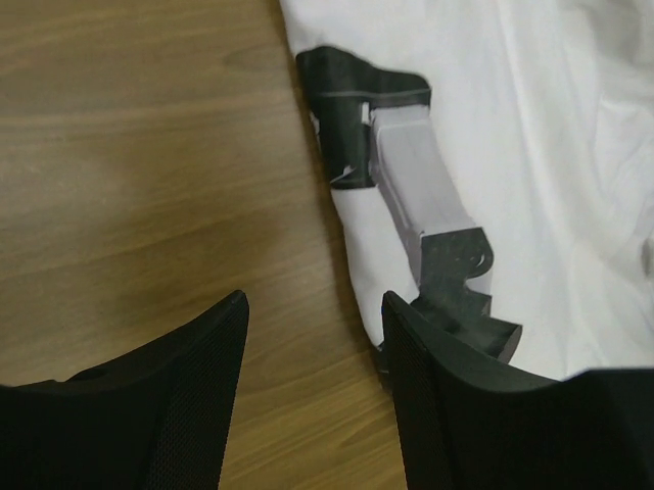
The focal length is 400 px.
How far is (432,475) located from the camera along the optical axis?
7.7 centimetres

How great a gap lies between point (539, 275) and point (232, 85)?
205 mm

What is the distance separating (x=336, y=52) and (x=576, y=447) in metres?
0.175

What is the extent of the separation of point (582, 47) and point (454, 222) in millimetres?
156

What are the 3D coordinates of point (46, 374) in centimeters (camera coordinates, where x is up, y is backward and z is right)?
(-5.3, -16.8, -12.0)

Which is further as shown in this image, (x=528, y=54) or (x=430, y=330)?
(x=528, y=54)

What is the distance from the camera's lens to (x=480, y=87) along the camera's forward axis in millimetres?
209

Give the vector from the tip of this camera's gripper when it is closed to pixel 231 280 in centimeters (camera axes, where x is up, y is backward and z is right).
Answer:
(0.4, -4.2, -4.1)

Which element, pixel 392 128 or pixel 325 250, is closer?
pixel 392 128

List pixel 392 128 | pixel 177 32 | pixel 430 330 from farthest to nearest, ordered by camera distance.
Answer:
1. pixel 392 128
2. pixel 177 32
3. pixel 430 330

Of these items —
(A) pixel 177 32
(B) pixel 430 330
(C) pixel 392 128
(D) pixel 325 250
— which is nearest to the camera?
(B) pixel 430 330

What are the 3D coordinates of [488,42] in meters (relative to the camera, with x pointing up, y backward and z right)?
(0.109, -0.207, 0.083)

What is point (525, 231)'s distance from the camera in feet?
0.780

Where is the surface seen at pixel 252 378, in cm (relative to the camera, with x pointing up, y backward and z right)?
(-6.6, -20.6, -4.0)

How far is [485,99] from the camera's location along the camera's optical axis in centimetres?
21.2

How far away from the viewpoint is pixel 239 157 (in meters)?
0.182

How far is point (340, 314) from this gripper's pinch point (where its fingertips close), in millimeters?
73

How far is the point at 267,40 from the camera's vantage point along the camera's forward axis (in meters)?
0.177

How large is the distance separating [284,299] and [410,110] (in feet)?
0.365

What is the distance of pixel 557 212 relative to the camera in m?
0.246

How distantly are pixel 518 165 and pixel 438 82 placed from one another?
0.071 metres

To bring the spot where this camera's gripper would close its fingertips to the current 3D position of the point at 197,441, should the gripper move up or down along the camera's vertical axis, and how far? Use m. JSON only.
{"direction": "down", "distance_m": 0.026}

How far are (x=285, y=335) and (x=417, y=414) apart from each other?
0.128 metres

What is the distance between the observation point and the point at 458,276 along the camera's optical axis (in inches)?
8.17

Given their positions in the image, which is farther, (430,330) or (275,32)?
(275,32)

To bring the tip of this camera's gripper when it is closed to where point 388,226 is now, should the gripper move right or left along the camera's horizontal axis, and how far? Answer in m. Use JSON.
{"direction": "right", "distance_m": 0.035}

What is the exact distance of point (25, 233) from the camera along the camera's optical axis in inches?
6.11
